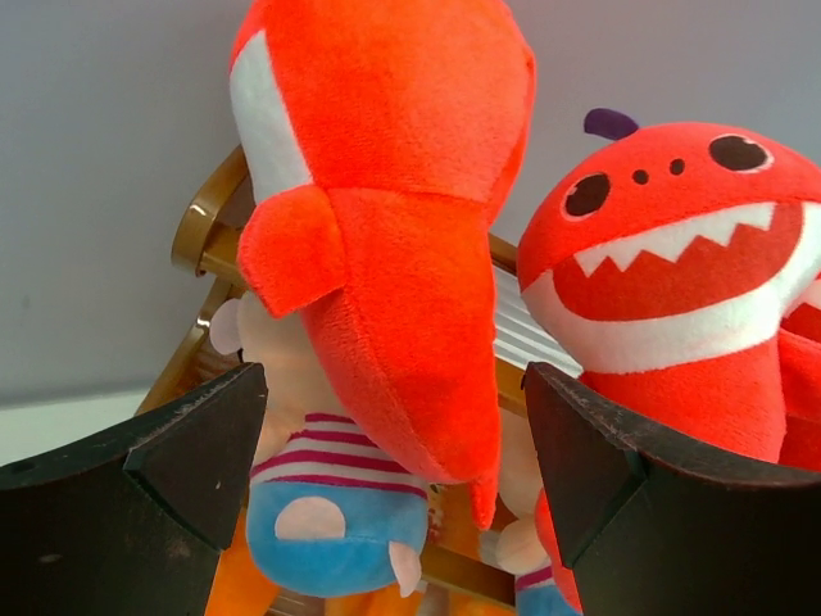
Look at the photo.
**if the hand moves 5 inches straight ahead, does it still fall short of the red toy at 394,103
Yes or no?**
No

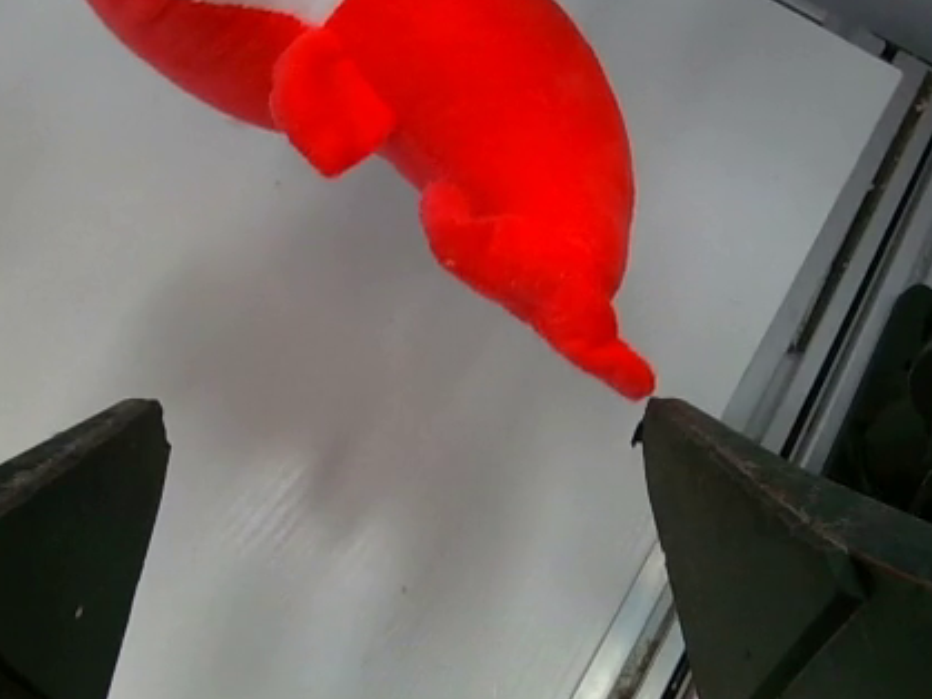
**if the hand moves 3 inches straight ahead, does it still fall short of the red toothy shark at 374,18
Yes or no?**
Yes

